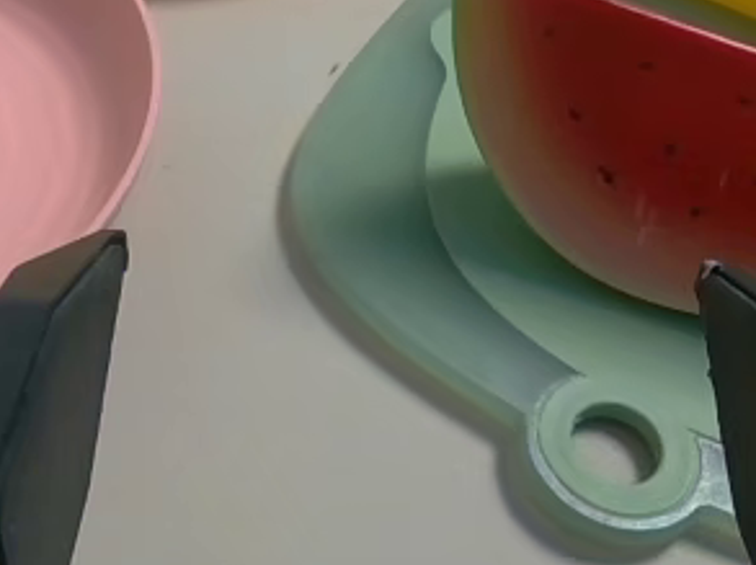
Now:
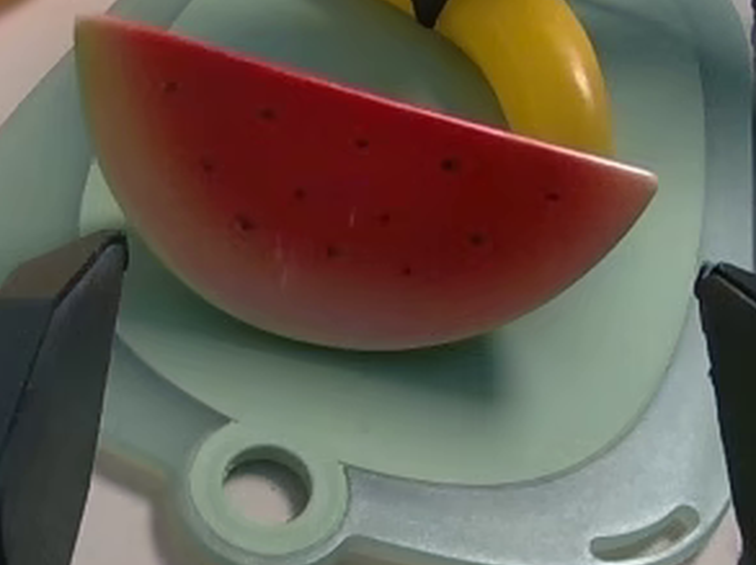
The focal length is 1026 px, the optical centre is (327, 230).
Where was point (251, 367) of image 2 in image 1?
[597, 324]
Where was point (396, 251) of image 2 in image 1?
out of view
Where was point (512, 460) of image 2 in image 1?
out of view
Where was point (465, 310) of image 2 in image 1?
out of view
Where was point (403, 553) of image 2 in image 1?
out of view
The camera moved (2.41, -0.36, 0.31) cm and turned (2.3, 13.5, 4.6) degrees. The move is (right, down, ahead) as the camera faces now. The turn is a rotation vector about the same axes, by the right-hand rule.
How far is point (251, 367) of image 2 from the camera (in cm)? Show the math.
Same point in image 1: (597, 324)
Lens distortion: small
Corrected for the turn = (597, 324) rotated by (-2.3, -13.5, -4.6) degrees = (358, 350)
Disparity in x = 358 - 251 = 107 px
Pixels from centre = 358 - 327 = 31 px
Depth = (focal length * move right - pixels from centre * move ahead) / disparity = (1026 * 2.41 - 31 * 0.31) / 107 = (2472.66 - 9.61) / 107 = 2463.05 / 107 = 23.0 cm
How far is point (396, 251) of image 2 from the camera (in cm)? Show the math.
Same point in image 1: out of view, so can't triangulate
Estimated depth: about 22.1 cm
